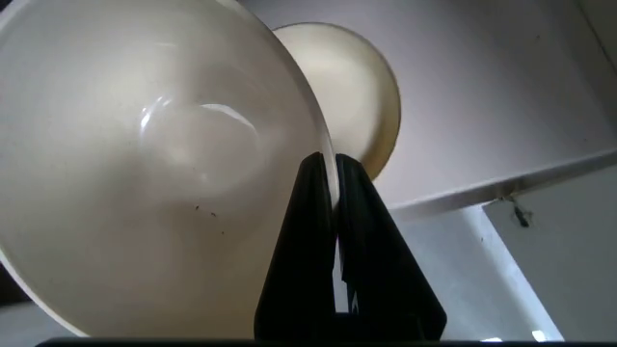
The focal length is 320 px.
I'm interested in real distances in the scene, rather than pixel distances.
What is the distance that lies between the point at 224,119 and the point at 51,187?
9.2 centimetres

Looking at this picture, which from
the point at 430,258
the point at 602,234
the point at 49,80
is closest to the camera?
the point at 49,80

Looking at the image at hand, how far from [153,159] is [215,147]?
1.52 inches

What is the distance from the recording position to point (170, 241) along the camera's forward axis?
0.583ft

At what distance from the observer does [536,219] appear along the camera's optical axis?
357mm

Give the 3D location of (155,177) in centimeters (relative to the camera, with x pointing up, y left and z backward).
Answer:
(-0.3, 8.9, -18.7)

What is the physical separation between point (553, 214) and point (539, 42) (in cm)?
18.9

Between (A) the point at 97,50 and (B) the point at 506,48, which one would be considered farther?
(B) the point at 506,48

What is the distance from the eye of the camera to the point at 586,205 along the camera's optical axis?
0.873ft

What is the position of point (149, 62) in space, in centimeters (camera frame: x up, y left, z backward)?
(5.8, 8.1, -16.4)

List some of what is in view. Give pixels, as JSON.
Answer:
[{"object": "small plate", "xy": [357, 92]}]

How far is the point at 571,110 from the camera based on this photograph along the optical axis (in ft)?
0.680

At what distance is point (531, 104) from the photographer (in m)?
0.214

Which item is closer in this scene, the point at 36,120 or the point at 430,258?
the point at 36,120

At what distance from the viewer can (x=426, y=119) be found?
0.230 metres

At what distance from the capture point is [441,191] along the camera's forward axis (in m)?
0.220

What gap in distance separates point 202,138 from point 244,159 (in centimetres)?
2.9

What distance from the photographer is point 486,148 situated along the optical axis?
0.709 ft
